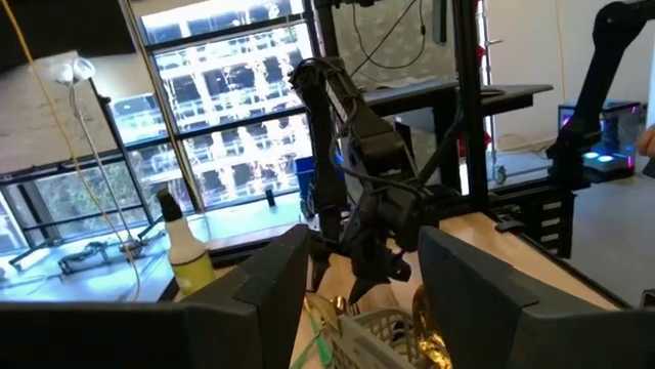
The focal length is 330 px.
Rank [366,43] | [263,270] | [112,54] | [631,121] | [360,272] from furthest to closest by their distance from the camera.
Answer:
[112,54]
[631,121]
[366,43]
[360,272]
[263,270]

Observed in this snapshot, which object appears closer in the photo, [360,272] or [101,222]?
[360,272]

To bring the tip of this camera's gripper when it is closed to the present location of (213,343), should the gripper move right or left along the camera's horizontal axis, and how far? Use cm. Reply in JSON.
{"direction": "left", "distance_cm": 2.6}

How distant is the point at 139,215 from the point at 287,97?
6.244ft

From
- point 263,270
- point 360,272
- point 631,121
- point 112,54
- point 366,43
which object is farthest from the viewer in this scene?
point 112,54

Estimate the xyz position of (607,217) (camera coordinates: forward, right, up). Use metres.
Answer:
(2.097, 1.773, -0.188)

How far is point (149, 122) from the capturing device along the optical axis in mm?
3177

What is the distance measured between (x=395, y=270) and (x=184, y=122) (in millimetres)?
3275

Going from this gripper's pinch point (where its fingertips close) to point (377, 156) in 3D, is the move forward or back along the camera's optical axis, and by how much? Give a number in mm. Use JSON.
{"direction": "forward", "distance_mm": 335}

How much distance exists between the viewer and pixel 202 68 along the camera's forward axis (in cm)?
313.7

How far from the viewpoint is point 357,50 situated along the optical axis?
3.925 feet

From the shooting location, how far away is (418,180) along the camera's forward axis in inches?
17.80

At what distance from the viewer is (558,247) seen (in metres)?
0.863

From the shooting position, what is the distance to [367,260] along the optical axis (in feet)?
1.538

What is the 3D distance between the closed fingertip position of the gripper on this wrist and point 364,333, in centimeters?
13.7

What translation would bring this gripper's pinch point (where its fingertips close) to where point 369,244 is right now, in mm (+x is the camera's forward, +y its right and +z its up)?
(361, 46, -60)

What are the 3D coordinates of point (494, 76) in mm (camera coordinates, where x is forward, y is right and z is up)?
(2926, 1462, 995)

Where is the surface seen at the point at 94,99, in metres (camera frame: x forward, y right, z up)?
(2.939, -2.113, 0.791)

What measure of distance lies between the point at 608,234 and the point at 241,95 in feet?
10.041

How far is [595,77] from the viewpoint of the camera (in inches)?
30.13

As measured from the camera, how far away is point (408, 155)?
1.527 ft

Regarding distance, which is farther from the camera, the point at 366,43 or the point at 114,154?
the point at 114,154

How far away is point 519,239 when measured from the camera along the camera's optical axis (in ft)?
2.200

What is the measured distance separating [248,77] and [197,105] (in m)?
0.573

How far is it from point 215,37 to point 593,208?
336.1 cm

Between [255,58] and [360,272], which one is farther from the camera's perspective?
[255,58]

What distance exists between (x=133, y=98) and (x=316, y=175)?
3.097 meters
